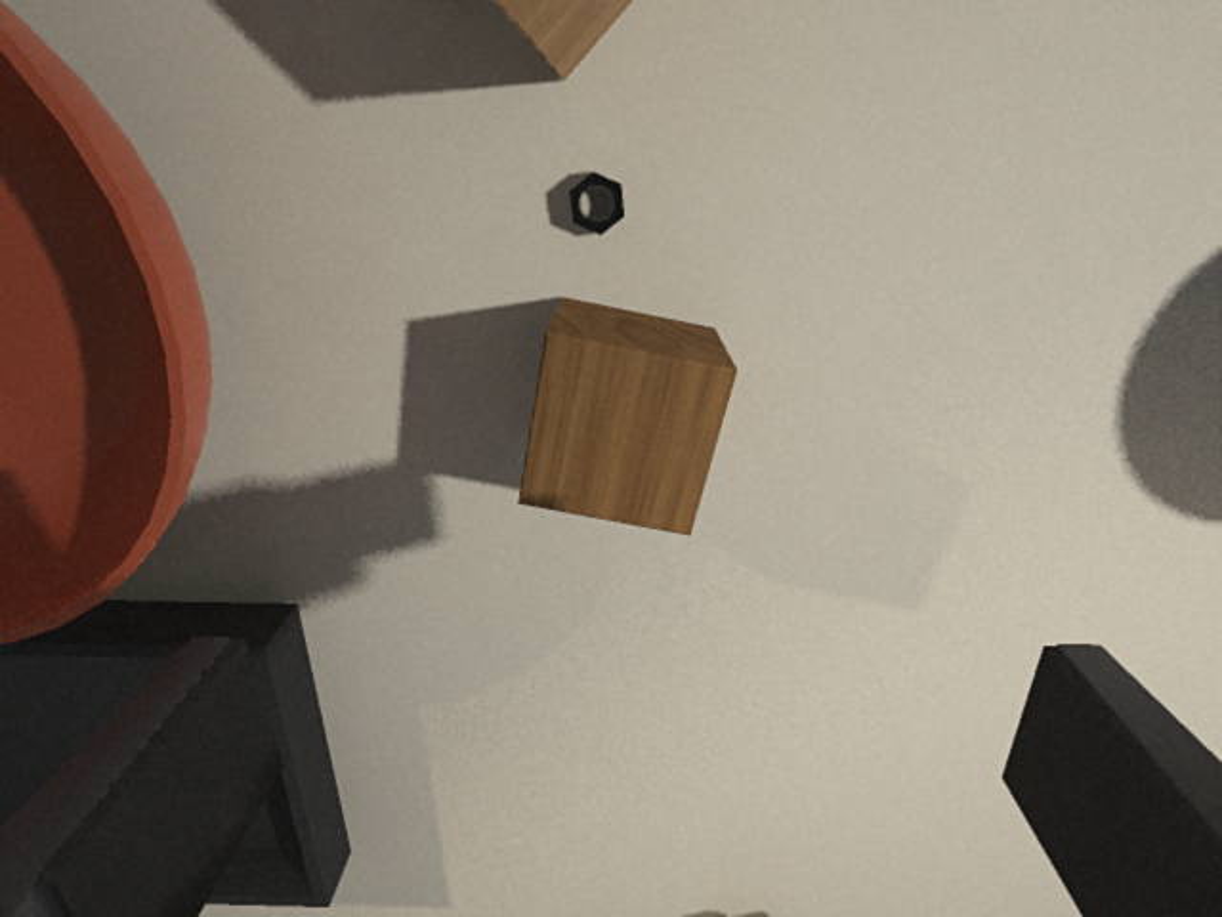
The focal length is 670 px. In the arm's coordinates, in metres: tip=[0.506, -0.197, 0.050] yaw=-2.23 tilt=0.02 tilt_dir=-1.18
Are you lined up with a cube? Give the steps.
Cube: pixel (625, 417)
Going straight down, the gripper lands at: (631, 481)
Gap right in the image ~ -0.002 m
Gap up in the image ~ 0.015 m
Image right, in the arm's axes = (cos(yaw), sin(yaw)) = (cos(-2.23), sin(-2.23)) = (-0.612, -0.790)
Image up, in the arm's axes = (-sin(yaw), cos(yaw)) = (0.790, -0.612)
Move = gap right * image right + gap up * image up = -0.002 * (-0.612, -0.790) + 0.015 * (0.790, -0.612) = (0.013, -0.008) m
New position = tip + move = (0.506, -0.197) + (0.013, -0.008) = (0.519, -0.205) m
Length of the move = sqrt(0.013**2 + (-0.008)**2) = 0.015 m
Lined up (within 0.02 m)? 0.015 < 0.02, so yes
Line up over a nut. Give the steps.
Nut: pixel (583, 216)
Going straight down, the gripper lands at: (631, 481)
Gap right in the image ~ -0.011 m
Gap up in the image ~ 0.056 m
Image right, in the arm's axes = (cos(yaw), sin(yaw)) = (cos(-2.23), sin(-2.23)) = (-0.612, -0.790)
Image up, in the arm's axes = (-sin(yaw), cos(yaw)) = (0.790, -0.612)
Move = gap right * image right + gap up * image up = -0.011 * (-0.612, -0.790) + 0.056 * (0.790, -0.612) = (0.051, -0.026) m
New position = tip + move = (0.506, -0.197) + (0.051, -0.026) = (0.557, -0.223) m
Length of the move = sqrt(0.051**2 + (-0.026)**2) = 0.057 m
Lined up already (within 0.02 m)? 0.057 >= 0.02, so no
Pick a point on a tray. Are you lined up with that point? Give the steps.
Tray: pixel (96, 688)
Going straight down, the gripper lands at: (631, 481)
Gap right in the image ~ -0.188 m
Gap up in the image ~ -0.097 m
Image right, in the arm's axes = (cos(yaw), sin(yaw)) = (cos(-2.23), sin(-2.23)) = (-0.612, -0.790)
Image up, in the arm's axes = (-sin(yaw), cos(yaw)) = (0.790, -0.612)
Move = gap right * image right + gap up * image up = -0.188 * (-0.612, -0.790) + (-0.097) * (0.790, -0.612) = (0.038, 0.208) m
New position = tip + move = (0.506, -0.197) + (0.038, 0.208) = (0.544, 0.011) m
Length of the move = sqrt(0.038**2 + 0.208**2) = 0.211 m
Lined up (within 0.02 m)? 0.211 >= 0.02, so no
